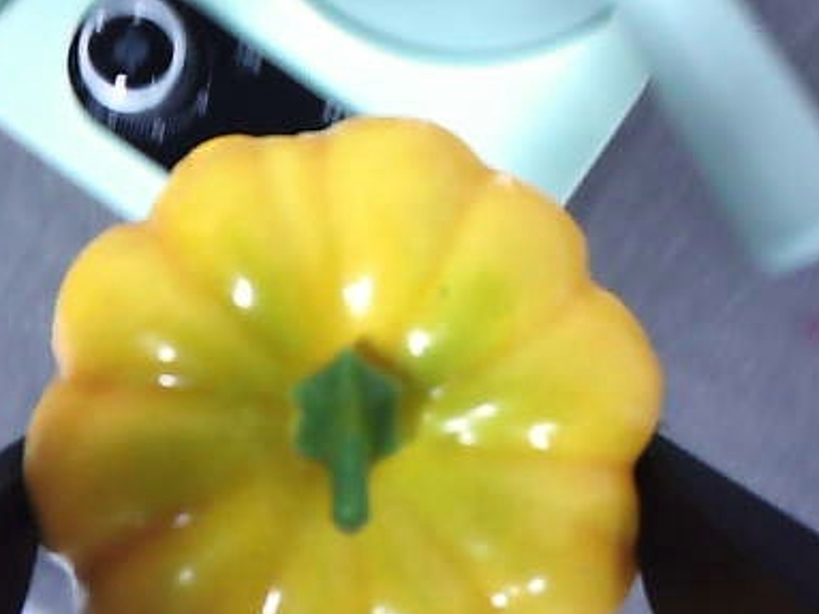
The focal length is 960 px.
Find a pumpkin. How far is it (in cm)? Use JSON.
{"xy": [343, 433], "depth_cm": 10.0}
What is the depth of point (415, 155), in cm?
11.5
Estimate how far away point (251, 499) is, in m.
0.106
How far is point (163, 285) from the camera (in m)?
0.110
